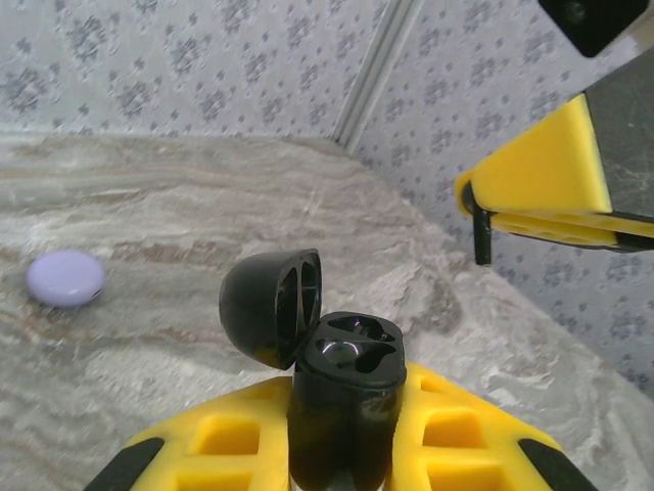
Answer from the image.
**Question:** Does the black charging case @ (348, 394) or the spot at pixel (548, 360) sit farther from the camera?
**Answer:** spot at pixel (548, 360)

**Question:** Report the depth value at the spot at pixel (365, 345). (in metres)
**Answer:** 0.077

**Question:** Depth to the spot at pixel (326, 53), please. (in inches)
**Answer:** 26.7

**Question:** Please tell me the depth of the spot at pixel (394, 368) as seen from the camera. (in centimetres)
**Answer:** 6.9

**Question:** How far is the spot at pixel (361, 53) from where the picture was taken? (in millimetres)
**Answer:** 734

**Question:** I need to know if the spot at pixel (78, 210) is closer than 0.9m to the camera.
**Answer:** Yes

